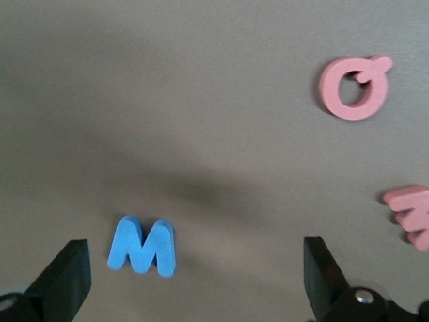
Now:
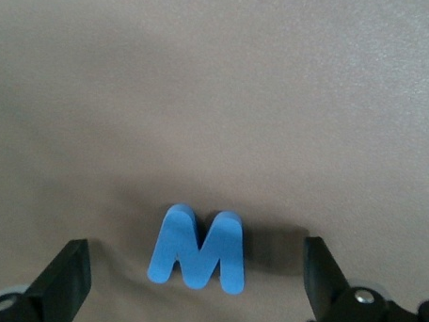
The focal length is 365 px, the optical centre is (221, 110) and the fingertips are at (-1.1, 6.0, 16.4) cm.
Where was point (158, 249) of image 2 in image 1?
[114, 246]
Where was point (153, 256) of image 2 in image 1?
[111, 251]
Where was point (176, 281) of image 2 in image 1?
[127, 268]
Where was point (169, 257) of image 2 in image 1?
[122, 251]
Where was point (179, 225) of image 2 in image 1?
[128, 230]
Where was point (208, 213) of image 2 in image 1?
[150, 220]
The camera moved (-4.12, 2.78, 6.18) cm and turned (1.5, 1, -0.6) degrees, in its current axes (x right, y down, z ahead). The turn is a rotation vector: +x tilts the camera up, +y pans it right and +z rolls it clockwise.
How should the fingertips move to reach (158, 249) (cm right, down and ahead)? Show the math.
Same point in image 1: (114, 246)
Lens distortion: small
With the camera's turn undone = (114, 246) rotated by (-1.5, -1, 0.6) degrees = (104, 257)
Shift in x = 104 − 158 = -54 px
Pixels from centre = 104 − 221 = -117 px
Depth = (focal length × move right − pixels from centre × move ahead) ÷ shift = (365 × (-4.12) − (-117) × 6.18) ÷ (-54) = (-1503.8 − (-723.06)) ÷ (-54) = -780.74 ÷ (-54) = 14.5 cm
Right of the camera = (x − centre x) × depth ÷ focal length = (158 − 221) × 14.5 ÷ 365 = -2.5 cm
Down from the camera = (y − centre y) × depth ÷ focal length = (249 − 110) × 14.5 ÷ 365 = 5.5 cm
From the fingertips = (right, down, depth) − fingertips = (-2.5, 5.5, 14.5) − (-1.1, 6.0, 16.4) = (-1.4, -0.5, -1.9) cm
Would closing now pinch that exact spot? yes
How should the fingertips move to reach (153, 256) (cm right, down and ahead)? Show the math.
Same point in image 1: (111, 251)
Lens distortion: small
With the camera's turn undone = (111, 251) rotated by (-1.5, -1, 0.6) degrees = (101, 262)
Shift in x = 101 − 153 = -52 px
Pixels from centre = 101 − 221 = -120 px
Depth = (focal length × move right − pixels from centre × move ahead) ÷ shift = (365 × (-4.12) − (-120) × 6.18) ÷ (-52) = (-1503.8 − (-741.6)) ÷ (-52) = -762.2 ÷ (-52) = 14.7 cm
Right of the camera = (x − centre x) × depth ÷ focal length = (153 − 221) × 14.7 ÷ 365 = -2.7 cm
Down from the camera = (y − centre y) × depth ÷ focal length = (256 − 110) × 14.7 ÷ 365 = 5.9 cm
From the fingertips = (right, down, depth) − fingertips = (-2.7, 5.9, 14.7) − (-1.1, 6.0, 16.4) = (-1.6, -0.1, -1.7) cm
Would closing now pinch that exact spot? yes
